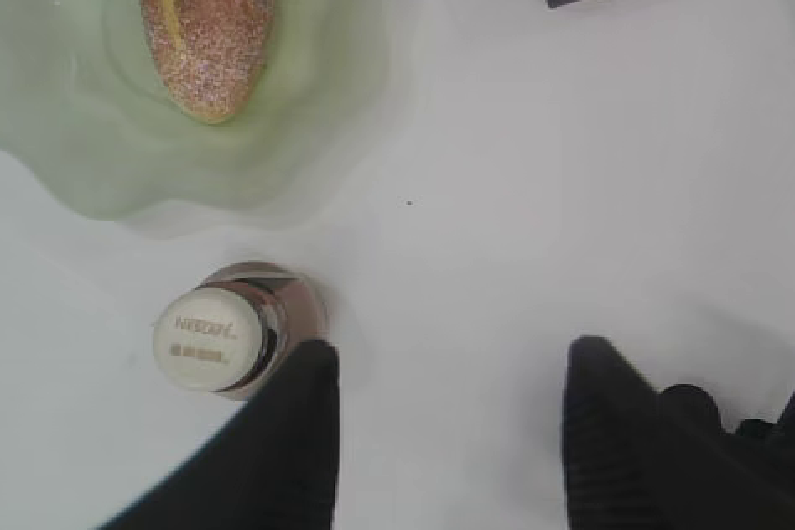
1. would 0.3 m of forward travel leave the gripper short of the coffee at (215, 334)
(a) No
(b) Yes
(a) No
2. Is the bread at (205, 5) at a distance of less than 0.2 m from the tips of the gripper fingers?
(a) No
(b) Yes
(a) No
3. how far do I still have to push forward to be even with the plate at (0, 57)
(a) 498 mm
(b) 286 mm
(b) 286 mm
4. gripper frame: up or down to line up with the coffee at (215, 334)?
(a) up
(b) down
(b) down
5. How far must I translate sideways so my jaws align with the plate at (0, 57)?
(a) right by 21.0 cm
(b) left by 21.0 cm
(b) left by 21.0 cm
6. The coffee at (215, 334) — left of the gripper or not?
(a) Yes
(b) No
(a) Yes
